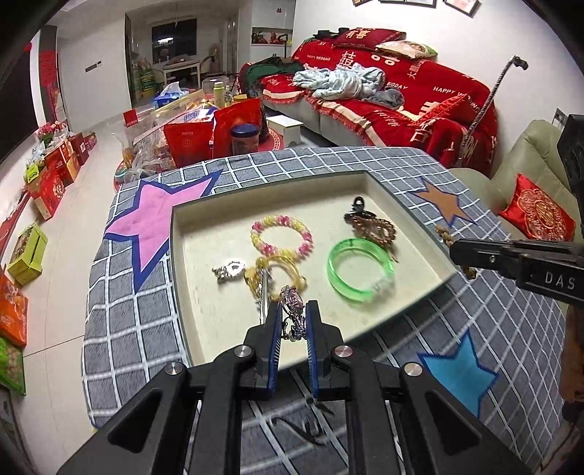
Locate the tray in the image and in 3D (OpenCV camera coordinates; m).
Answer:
(420, 227), at (0.168, -0.031, 0.267)

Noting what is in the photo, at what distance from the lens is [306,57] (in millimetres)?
2019

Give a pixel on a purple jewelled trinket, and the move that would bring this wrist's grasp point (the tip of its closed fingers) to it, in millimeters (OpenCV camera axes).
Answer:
[292, 305], offset (-1, -3, -4)

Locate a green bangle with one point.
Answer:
[360, 272]

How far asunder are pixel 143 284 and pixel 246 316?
0.416 feet

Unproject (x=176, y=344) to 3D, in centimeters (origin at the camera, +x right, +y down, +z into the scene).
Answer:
(-11.0, 8.8, 17.6)

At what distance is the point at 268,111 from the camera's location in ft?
7.225

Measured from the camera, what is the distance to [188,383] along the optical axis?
60 mm

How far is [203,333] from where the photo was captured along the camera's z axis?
0.186 meters

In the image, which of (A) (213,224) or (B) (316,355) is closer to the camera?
(B) (316,355)

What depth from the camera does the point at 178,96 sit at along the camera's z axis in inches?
28.45

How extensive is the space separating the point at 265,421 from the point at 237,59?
5512 millimetres

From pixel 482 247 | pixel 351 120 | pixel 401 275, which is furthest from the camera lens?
pixel 351 120

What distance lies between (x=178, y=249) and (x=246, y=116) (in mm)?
657

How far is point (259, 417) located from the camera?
0.470 feet

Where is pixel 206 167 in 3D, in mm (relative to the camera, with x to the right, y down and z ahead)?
(-160, -149, 368)

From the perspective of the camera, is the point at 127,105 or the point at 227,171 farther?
the point at 127,105

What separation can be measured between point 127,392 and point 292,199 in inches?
12.16

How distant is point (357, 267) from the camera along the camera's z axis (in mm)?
247

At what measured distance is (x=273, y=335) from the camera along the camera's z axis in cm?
8.7

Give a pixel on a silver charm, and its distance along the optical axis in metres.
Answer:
[222, 273], 0.224 metres
